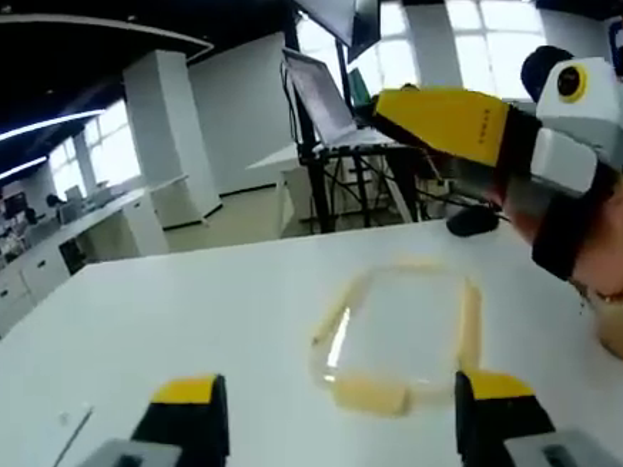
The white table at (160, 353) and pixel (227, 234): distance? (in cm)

Around 280 cm.

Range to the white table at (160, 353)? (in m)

Around 0.34 m.

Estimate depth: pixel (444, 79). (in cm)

Around 370 cm.

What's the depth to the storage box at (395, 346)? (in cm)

Around 27 cm.

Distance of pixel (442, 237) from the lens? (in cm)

Around 46 cm.

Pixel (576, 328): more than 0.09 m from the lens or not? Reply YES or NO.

YES.

